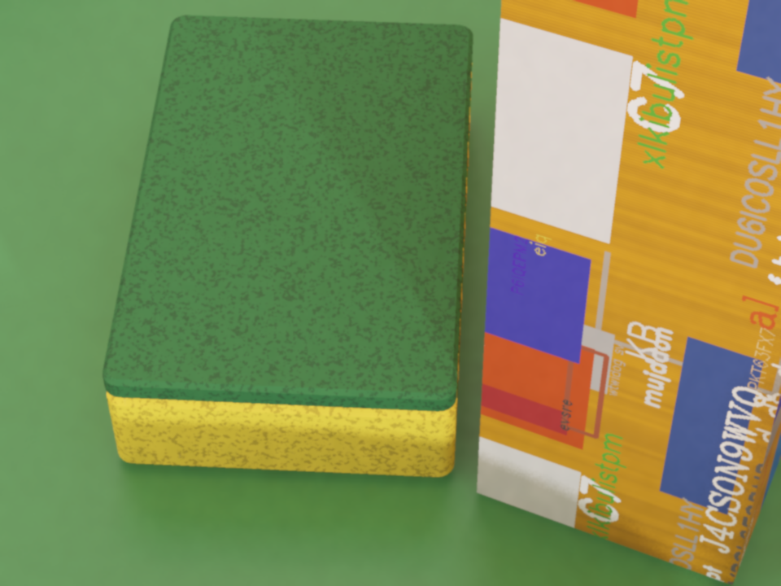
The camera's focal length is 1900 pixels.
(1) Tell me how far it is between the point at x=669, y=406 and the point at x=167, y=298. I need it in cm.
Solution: 11.2
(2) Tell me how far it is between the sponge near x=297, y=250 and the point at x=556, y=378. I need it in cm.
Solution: 7.4
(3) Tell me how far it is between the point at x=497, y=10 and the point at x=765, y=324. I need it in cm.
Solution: 19.8
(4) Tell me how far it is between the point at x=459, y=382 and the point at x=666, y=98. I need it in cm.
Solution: 14.0
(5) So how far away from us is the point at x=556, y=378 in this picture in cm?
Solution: 36.8
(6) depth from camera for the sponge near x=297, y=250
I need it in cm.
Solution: 41.4
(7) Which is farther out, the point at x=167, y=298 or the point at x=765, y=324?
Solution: point at x=167, y=298
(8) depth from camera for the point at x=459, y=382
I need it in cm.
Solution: 42.9
